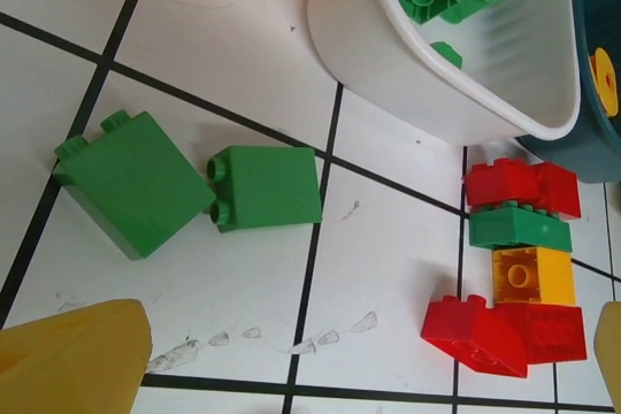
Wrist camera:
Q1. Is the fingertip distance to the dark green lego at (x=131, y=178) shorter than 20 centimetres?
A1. Yes

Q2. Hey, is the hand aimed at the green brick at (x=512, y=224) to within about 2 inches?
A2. No

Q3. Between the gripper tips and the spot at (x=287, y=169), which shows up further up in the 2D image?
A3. The spot at (x=287, y=169)

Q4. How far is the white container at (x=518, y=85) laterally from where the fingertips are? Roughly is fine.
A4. Right: 9 centimetres

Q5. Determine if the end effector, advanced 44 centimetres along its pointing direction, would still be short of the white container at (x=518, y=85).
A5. No

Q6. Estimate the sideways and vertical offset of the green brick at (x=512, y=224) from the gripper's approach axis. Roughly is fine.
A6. Right: 8 centimetres / down: 7 centimetres

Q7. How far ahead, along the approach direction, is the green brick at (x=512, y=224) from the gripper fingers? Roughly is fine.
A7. 14 centimetres

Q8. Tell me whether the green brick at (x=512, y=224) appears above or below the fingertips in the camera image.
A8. Above

